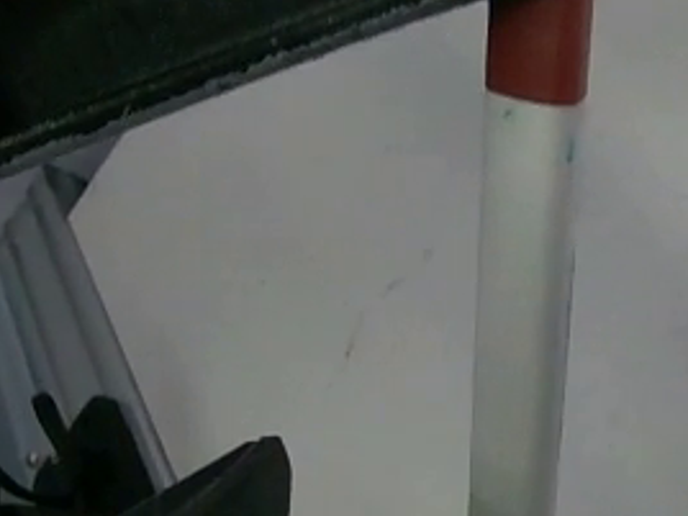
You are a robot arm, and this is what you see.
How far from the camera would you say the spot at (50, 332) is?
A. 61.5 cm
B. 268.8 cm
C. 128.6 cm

A

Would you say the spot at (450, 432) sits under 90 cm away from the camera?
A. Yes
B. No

A

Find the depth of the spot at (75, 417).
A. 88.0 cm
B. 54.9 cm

B

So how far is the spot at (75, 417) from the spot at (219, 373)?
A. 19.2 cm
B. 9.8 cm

B

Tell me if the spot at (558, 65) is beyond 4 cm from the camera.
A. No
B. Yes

B

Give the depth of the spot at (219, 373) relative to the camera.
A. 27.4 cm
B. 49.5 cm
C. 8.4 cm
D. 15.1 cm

B

